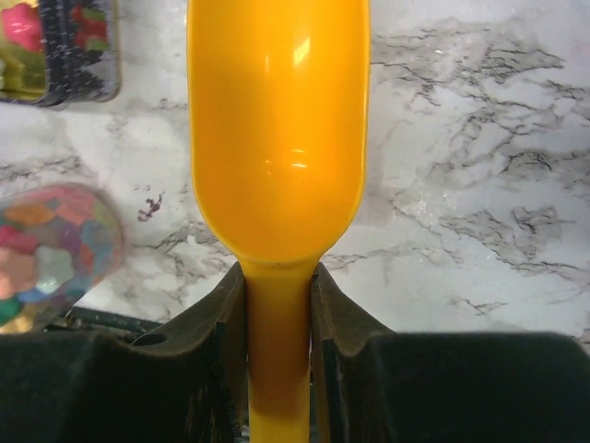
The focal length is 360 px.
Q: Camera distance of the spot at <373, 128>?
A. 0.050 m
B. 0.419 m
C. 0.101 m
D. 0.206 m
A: D
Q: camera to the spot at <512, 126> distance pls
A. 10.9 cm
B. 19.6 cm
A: B
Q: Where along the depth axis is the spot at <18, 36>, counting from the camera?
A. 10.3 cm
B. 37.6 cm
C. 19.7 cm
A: C
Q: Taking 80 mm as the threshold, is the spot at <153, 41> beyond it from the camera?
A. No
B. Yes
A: B
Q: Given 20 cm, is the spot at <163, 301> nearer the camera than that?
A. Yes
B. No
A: B
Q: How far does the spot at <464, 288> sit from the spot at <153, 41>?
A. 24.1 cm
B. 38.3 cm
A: A
